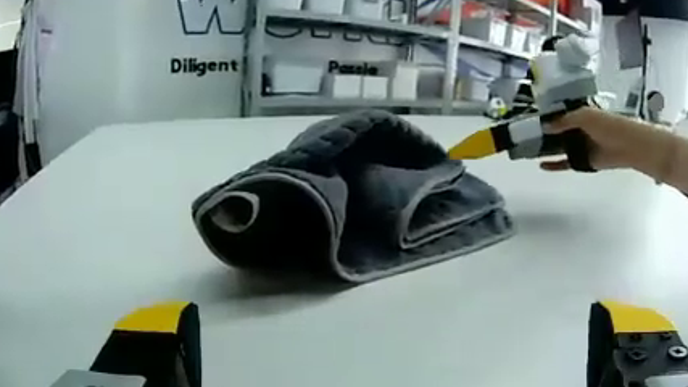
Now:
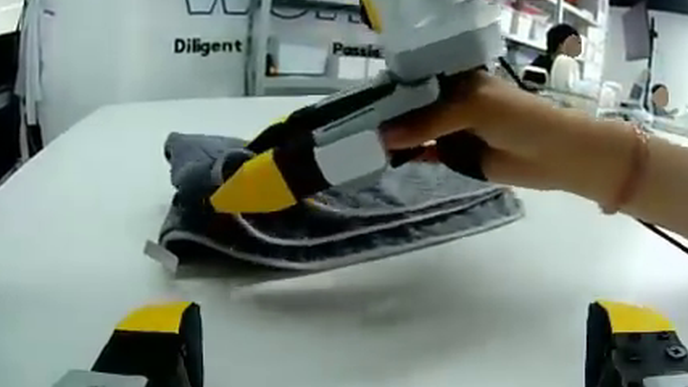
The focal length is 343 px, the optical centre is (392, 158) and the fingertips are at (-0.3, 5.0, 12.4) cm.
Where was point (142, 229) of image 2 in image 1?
[143, 249]
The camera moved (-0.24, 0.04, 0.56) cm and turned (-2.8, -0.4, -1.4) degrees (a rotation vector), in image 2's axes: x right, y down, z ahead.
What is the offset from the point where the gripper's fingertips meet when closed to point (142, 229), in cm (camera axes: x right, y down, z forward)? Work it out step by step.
Match in image 1: (143, 249)
Lens distortion: too large to triangulate
Depth by eye ≈ 22.7 cm
Right of the camera ≈ -21.0 cm
Down from the camera ≈ 6.0 cm
From the fingertips = (right, down, depth) − fingertips = (-21.0, 6.0, 22.7) − (-0.3, 5.0, 12.4) = (-20.7, 1.0, 10.3) cm
Would the fingertips close on that exact spot? no
